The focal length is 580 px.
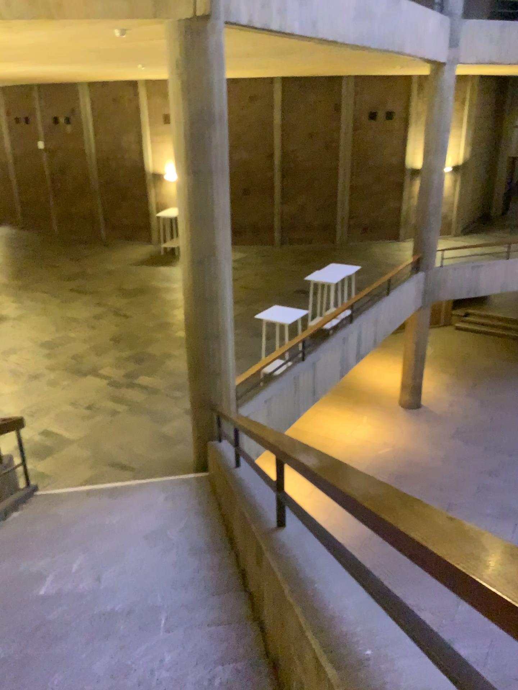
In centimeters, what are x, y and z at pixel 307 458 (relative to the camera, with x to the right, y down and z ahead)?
(15, 36, 172)

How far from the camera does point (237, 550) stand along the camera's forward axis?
123 inches

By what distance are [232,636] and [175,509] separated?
94.7 inches

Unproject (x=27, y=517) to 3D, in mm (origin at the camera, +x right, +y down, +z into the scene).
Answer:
(-1933, 1509, 4840)

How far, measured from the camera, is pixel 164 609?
2.86 m

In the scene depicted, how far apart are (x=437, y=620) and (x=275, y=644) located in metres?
1.13

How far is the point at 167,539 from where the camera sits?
3951 millimetres

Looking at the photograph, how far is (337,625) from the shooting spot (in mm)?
1554

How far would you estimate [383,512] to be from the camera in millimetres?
1098

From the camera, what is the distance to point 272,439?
2027mm

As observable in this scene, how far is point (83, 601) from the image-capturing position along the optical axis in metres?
3.02

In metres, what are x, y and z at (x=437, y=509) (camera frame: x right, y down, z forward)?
(0.33, 0.32, 1.06)

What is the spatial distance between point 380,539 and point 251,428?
1454mm

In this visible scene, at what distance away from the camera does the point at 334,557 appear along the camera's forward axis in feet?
5.35

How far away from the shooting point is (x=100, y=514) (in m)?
4.77
